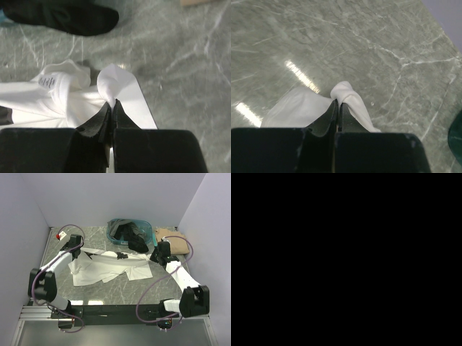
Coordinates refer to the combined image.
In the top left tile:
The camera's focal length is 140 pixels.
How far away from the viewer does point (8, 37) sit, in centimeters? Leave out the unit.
33.3

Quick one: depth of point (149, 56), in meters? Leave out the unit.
0.244

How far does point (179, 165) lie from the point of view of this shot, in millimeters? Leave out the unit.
29

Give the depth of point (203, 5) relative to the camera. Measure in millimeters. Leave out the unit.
212

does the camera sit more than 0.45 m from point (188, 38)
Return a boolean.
False

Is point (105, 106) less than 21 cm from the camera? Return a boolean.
True

